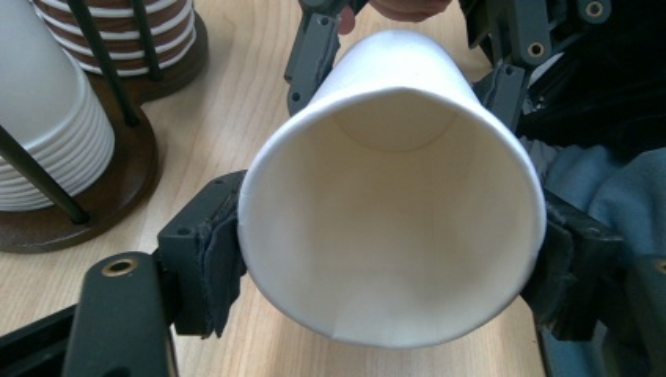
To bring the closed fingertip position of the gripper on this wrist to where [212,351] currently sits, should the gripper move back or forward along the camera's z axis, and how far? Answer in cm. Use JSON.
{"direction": "forward", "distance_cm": 5.8}

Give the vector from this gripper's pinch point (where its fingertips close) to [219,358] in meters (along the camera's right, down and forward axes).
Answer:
(-0.067, 0.078, 0.057)

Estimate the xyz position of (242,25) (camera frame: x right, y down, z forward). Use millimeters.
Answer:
(-75, -135, 282)

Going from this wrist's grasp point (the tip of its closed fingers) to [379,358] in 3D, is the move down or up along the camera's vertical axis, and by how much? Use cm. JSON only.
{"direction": "down", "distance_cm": 8.7}

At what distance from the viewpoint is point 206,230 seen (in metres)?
0.065

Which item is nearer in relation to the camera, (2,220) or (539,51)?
(539,51)

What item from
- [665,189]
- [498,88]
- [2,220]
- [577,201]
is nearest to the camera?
[498,88]

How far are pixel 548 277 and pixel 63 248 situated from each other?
213 mm

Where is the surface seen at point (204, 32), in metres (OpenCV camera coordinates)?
(-0.096, -0.118, 0.255)

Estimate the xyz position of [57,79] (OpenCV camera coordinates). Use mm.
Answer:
(-116, -46, 142)

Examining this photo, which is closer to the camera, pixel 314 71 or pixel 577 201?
pixel 314 71

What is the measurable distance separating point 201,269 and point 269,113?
7.78 inches

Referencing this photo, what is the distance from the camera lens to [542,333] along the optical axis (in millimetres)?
211

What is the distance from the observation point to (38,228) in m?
0.168

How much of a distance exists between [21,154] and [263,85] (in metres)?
0.164

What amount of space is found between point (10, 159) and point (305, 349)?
0.151 meters

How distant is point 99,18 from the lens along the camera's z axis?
0.594 ft

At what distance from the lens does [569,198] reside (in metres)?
0.245

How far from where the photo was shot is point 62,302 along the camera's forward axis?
0.544ft

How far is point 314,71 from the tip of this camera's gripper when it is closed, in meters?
0.050

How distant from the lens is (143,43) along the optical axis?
0.650ft

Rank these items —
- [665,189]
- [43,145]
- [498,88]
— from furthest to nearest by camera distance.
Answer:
[665,189] > [43,145] > [498,88]

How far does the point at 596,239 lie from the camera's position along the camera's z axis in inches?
2.30

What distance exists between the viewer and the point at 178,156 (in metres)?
0.216

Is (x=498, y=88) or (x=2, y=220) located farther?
(x=2, y=220)

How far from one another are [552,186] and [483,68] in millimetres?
134

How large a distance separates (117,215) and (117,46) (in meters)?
0.099
